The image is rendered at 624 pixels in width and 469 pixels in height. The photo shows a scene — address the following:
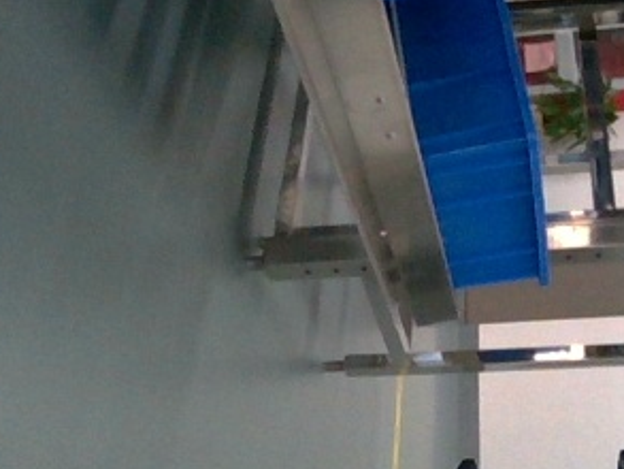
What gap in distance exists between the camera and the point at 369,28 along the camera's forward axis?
0.85 meters

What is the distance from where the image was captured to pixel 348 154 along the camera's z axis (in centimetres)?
101.1

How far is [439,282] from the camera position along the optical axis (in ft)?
4.05

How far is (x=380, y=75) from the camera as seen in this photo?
0.90 meters

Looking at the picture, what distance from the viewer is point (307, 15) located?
33.29 inches

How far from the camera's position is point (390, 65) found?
0.89m

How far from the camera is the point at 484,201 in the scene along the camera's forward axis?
3.722 feet

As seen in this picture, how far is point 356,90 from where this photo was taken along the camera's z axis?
923mm

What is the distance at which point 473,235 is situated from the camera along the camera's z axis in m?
1.20
